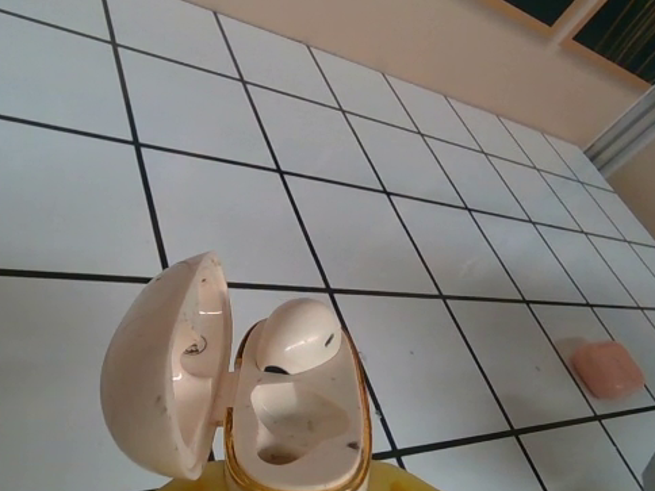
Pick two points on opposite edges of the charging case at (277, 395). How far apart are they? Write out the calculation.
Physical span: about 4.1 cm
Edges: (113, 338), (369, 427)
Span in the image = sqrt((369 - 113)^2 + (427 - 338)^2) = 271 px
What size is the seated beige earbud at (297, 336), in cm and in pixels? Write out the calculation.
Physical span: about 1.5 cm
Edges: (260, 336), (341, 336)
Span in the image = 341 - 260 = 81 px
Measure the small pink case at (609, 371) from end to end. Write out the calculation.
Physical span: about 4.4 cm
Edges: (589, 344), (626, 395)
Span in the image = sqrt((626 - 589)^2 + (395 - 344)^2) = 63 px
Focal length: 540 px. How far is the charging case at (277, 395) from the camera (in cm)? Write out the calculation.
Depth = focal length * physical span / span in the image = 540 * 4.1 / 271 = 8.2 cm
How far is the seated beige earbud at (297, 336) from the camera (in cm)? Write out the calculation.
Depth = focal length * physical span / span in the image = 540 * 1.5 / 81 = 10.0 cm
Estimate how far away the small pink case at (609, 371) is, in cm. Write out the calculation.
Depth = focal length * physical span / span in the image = 540 * 4.4 / 63 = 37.7 cm
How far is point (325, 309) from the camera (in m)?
0.099
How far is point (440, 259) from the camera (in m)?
0.401
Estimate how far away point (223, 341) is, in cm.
10.6
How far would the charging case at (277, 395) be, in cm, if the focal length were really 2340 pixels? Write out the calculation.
Depth = focal length * physical span / span in the image = 2340 * 4.1 / 271 = 35.4 cm
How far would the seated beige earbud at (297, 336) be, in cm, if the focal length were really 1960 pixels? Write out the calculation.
Depth = focal length * physical span / span in the image = 1960 * 1.5 / 81 = 36.3 cm
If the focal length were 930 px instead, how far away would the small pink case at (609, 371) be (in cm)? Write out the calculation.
Depth = focal length * physical span / span in the image = 930 * 4.4 / 63 = 65.0 cm
